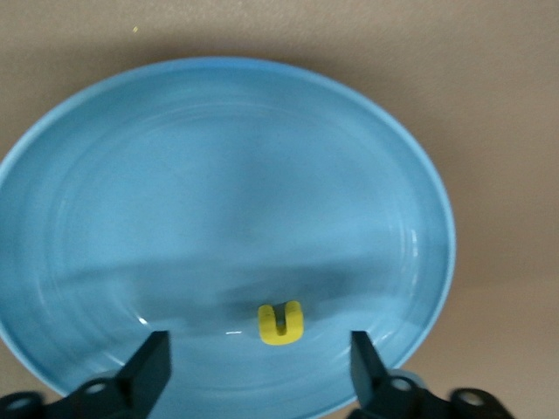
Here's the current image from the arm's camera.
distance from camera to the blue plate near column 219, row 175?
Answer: 14.0 cm.
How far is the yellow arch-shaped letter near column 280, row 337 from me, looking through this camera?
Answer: 17.7 cm.
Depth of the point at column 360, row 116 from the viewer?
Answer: 12.3 cm.
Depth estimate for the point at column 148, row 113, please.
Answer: 12.0 cm.
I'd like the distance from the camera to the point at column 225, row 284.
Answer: 16.5 cm.
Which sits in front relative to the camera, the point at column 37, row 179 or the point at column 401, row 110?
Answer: The point at column 37, row 179.
